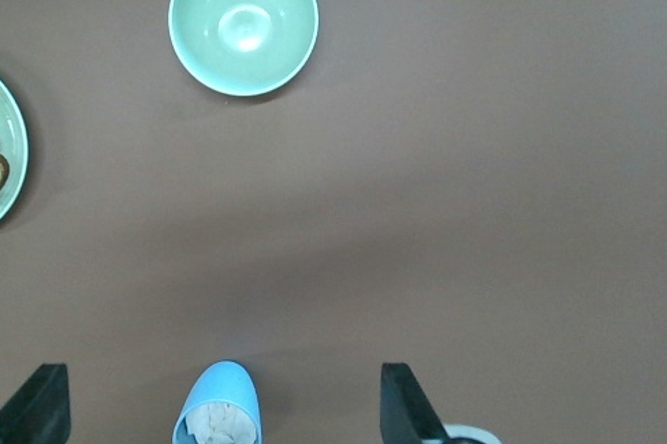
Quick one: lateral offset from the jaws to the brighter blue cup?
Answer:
0.025 m to the left
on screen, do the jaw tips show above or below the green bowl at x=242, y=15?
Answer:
below
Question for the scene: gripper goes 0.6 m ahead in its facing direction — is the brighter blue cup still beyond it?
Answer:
no
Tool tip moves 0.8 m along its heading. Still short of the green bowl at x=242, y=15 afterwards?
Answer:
no
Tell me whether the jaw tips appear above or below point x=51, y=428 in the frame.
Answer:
above
